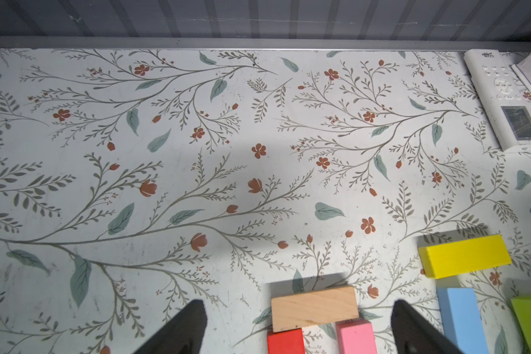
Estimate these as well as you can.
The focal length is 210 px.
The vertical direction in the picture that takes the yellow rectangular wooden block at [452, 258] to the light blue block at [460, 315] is down.
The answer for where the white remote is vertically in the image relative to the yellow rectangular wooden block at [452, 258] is up.
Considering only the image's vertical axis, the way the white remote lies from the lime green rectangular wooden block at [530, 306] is up.
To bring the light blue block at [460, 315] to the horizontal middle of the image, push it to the left.
